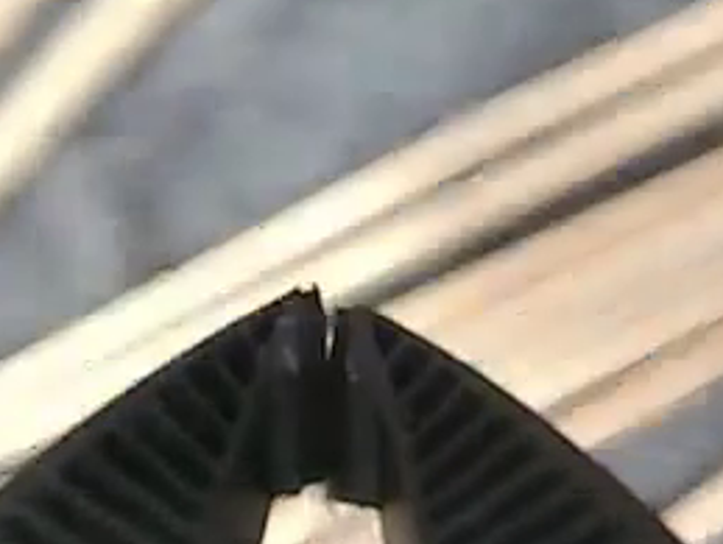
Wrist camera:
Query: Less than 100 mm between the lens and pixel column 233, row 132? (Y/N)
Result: N
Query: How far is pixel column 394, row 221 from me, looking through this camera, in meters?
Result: It's roughly 0.154 m from the lens.
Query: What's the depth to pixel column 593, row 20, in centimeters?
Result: I'd estimate 14.7 cm.
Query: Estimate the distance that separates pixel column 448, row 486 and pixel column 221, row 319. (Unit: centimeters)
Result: I'd say 5.9 cm.
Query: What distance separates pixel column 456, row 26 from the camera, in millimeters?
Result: 147 mm.
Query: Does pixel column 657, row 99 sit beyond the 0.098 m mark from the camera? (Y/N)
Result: Y
